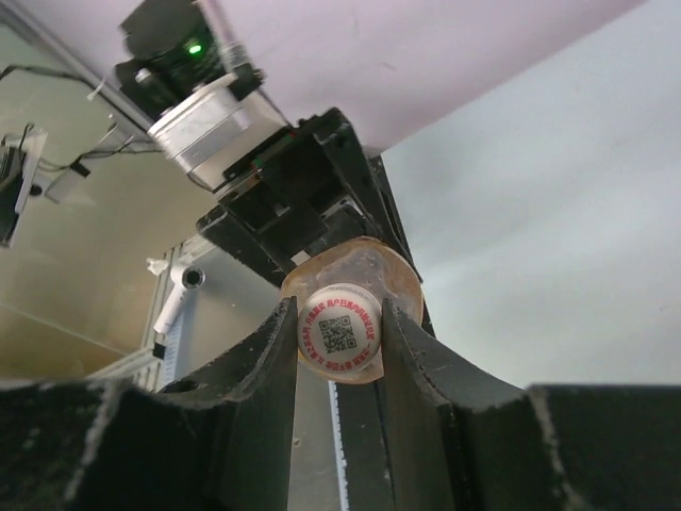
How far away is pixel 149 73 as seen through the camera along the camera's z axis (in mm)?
243

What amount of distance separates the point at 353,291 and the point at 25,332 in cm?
167.4

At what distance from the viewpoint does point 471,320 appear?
0.52m

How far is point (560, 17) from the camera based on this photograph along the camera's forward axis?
0.69m

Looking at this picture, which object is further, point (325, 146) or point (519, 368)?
point (519, 368)

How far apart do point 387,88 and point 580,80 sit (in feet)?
1.03

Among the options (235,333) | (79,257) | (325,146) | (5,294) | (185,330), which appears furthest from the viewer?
(5,294)

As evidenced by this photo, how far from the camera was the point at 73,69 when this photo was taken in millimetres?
655

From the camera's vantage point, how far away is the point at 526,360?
46.2 centimetres

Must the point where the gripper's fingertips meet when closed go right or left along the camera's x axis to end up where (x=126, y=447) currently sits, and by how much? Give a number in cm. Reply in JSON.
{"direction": "left", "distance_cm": 1.6}

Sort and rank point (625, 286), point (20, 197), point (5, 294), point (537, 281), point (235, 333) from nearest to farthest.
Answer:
point (625, 286) < point (537, 281) < point (20, 197) < point (235, 333) < point (5, 294)

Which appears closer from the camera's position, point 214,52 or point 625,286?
point 214,52

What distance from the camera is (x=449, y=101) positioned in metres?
0.78

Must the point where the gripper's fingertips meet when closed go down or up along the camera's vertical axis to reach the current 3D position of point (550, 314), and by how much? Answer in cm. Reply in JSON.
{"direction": "down", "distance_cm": 4.8}

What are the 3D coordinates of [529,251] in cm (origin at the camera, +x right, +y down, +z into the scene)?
(23.5, -0.8, 53.0)

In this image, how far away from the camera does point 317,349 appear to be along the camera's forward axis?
0.313 feet

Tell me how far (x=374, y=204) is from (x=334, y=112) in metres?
0.07

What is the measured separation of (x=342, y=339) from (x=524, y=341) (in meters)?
0.43

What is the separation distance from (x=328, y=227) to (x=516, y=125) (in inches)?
18.90

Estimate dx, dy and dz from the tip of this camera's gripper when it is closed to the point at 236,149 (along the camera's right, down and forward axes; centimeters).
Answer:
(-6.0, -7.9, 8.7)

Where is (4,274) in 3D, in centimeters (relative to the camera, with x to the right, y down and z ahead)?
(-97.8, 4.5, 118.1)

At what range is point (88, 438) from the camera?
3.3cm

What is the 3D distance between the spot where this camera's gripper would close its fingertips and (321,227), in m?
0.17

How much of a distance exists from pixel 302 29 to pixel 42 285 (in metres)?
1.10

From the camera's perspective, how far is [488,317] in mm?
513

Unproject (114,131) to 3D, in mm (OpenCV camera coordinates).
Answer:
(-409, -225, 731)

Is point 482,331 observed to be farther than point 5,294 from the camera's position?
No
